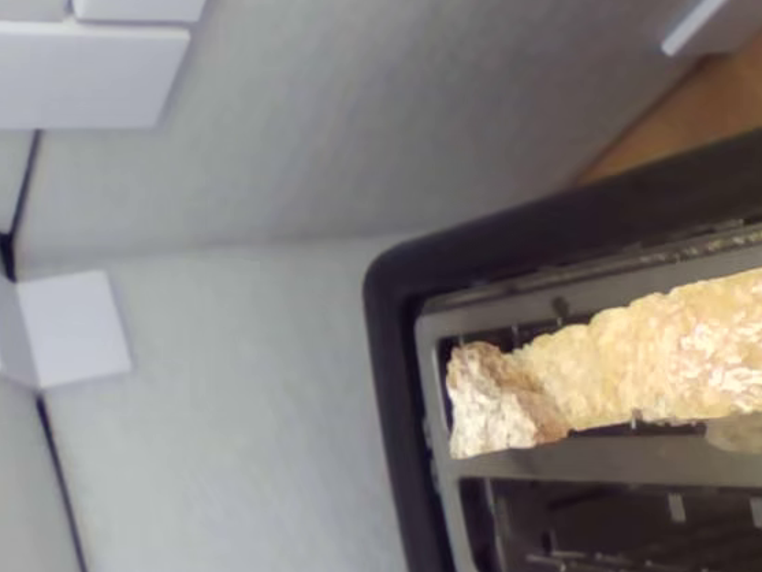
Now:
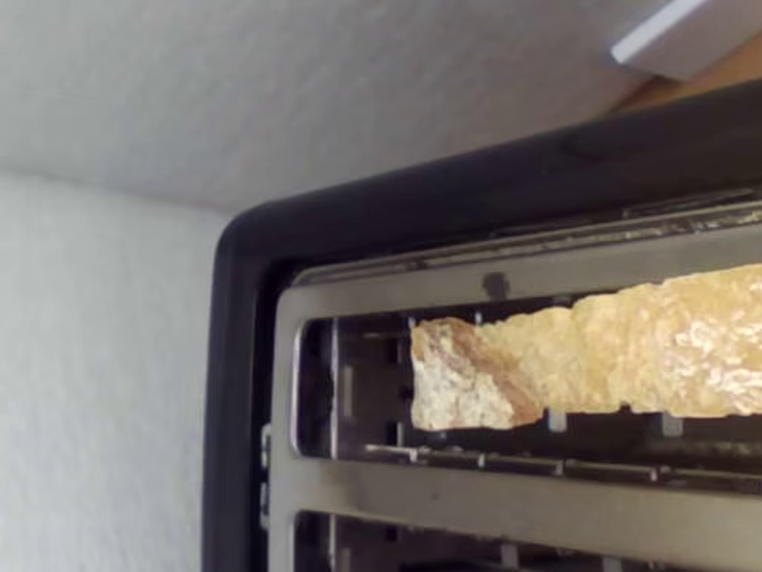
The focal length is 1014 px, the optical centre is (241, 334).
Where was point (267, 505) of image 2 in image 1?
[437, 476]
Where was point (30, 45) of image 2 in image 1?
[198, 166]
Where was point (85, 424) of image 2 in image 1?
[293, 432]
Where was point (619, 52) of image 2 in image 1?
[667, 47]
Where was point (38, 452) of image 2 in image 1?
[263, 459]
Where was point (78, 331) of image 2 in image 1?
[273, 361]
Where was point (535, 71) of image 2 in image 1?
[601, 77]
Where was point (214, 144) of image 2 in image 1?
[348, 192]
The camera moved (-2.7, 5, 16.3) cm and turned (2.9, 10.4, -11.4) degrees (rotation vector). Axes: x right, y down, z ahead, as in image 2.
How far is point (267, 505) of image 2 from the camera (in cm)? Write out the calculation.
Same point in image 1: (437, 476)
Lens distortion: small
Without the rotation = (437, 476) rotated by (-2.9, -10.4, 11.4) degrees = (216, 544)
Shift in x = 216 - 267 = -51 px
Pixels from centre = 216 - 241 = -25 px
Depth = (focal length * move right - pixels from centre * move ahead) / shift = (1014 * (-2.7) - (-25) * 16.3) / (-51) = (-2737.8 - (-407.5)) / (-51) = -2330.3 / (-51) = 45.7 cm
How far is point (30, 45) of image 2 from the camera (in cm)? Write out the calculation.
Same point in image 1: (198, 166)
Lens distortion: small
Without the rotation = (198, 166) rotated by (-2.9, -10.4, 11.4) degrees = (42, 191)
Shift in y = 191 - 45 = 146 px
Pixels from centre = 191 - 334 = -143 px
Depth = (focal length * move down - pixels from centre * move ahead) / shift = (1014 * 5 - (-143) * 16.3) / 146 = (5070 - (-2330.9)) / 146 = 7400.9 / 146 = 50.7 cm
